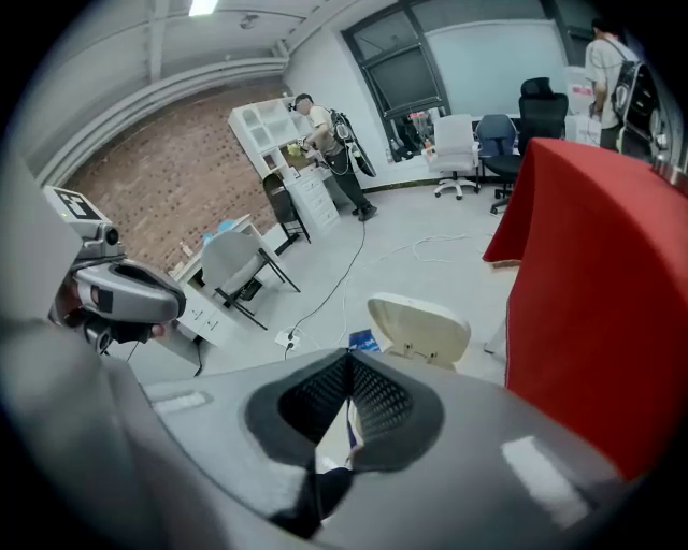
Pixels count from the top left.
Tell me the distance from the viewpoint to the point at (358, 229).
It's about 1.80 metres away.
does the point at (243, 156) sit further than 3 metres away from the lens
No
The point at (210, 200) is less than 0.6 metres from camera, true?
No
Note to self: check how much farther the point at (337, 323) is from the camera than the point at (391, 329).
Around 0.66 metres, I think.
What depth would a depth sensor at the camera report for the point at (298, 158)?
The camera is 2.13 metres from the point at (298, 158).
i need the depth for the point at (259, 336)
The depth is 1.19 metres.
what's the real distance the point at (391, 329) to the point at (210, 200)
They're about 2.24 metres apart.
